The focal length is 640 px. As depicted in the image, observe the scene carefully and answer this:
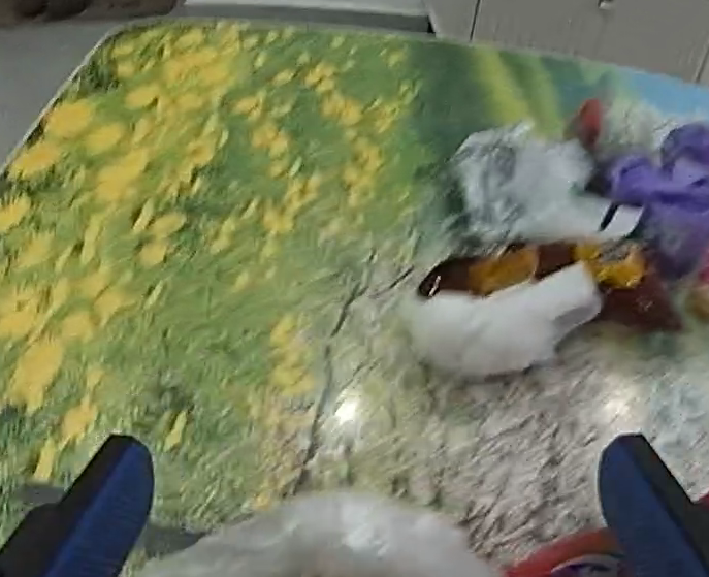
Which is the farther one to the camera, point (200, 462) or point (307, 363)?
point (307, 363)

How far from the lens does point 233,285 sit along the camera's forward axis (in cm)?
25.7

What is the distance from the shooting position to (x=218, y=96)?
1.201ft

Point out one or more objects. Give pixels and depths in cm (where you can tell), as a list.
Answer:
- clear plastic bag [324,561]
- table [139,230]: 27.6 cm

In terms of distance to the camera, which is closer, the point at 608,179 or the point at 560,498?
the point at 560,498

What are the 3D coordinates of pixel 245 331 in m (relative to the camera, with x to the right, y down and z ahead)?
(-0.042, 0.017, 0.241)

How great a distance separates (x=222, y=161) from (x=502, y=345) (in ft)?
0.59

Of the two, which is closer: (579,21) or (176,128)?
(176,128)

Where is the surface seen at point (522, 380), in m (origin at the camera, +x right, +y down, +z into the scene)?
(0.064, 0.035, 0.235)

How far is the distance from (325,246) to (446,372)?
8.5 cm

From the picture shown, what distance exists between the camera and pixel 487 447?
8.38 inches

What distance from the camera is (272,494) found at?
19.3 centimetres

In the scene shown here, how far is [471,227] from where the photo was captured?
0.30 metres

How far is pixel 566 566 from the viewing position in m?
0.14

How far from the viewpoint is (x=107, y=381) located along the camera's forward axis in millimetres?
217

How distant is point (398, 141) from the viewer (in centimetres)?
34.6

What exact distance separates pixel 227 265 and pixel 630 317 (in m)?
0.17

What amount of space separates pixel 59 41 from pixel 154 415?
5.210 feet
